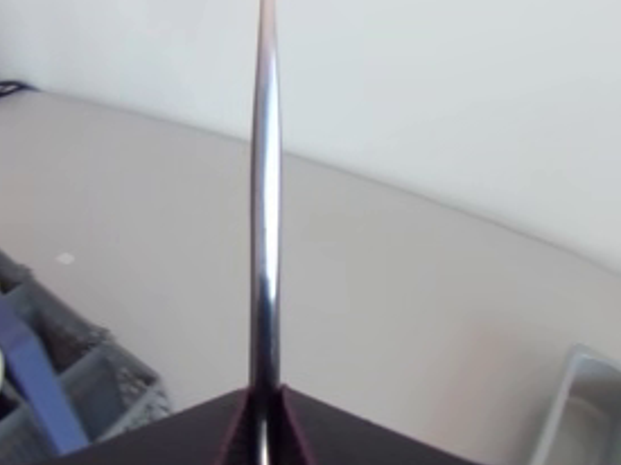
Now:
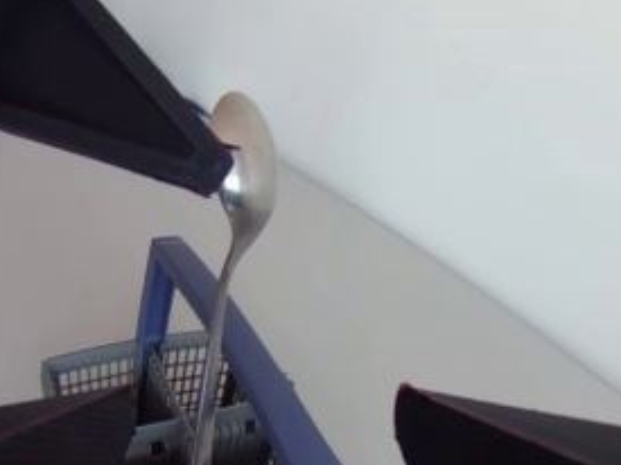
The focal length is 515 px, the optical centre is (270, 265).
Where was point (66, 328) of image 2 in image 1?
out of view
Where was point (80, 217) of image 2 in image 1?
out of view
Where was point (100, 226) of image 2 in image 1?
out of view
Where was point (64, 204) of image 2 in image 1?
out of view
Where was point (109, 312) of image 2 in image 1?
out of view
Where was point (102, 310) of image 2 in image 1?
out of view
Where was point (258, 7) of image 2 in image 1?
out of view
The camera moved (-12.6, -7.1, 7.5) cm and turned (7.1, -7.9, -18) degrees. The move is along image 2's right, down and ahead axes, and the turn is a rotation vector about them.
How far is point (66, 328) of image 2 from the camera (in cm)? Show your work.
In image 1: out of view, so can't triangulate
Depth by eye ≈ 48.1 cm
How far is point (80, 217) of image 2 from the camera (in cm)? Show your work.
In image 1: out of view, so can't triangulate
Depth by eye ≈ 64.4 cm
